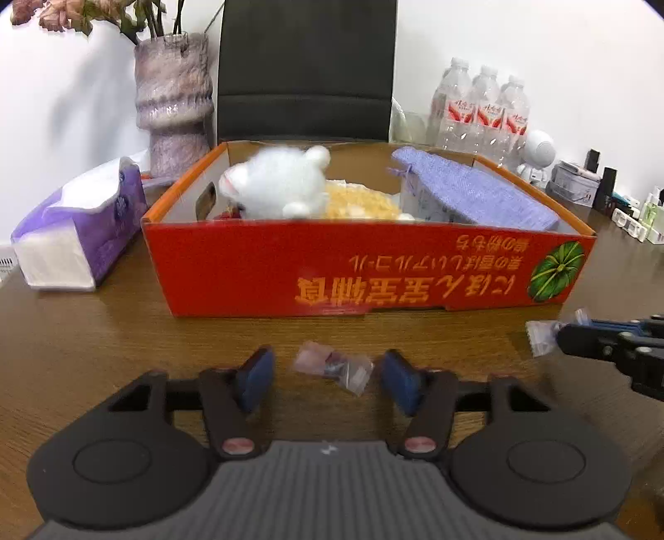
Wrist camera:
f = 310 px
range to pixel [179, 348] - 0.174 m
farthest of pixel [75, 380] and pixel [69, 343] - pixel [69, 343]
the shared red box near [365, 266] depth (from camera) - 0.178 m
